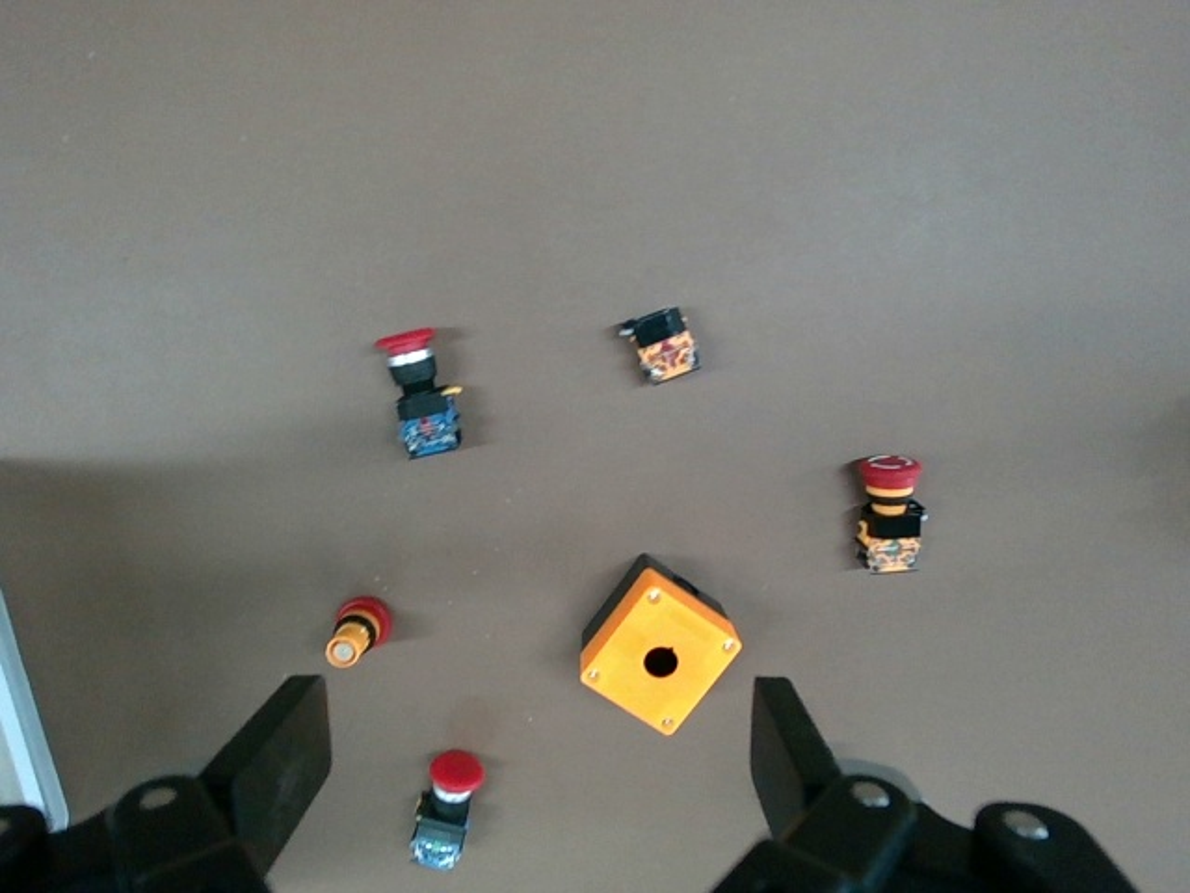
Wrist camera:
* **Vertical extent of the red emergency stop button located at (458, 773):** 1 inch
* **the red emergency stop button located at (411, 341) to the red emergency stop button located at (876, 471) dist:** 12 inches
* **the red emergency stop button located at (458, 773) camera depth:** 20 inches
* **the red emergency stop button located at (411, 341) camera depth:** 17 inches
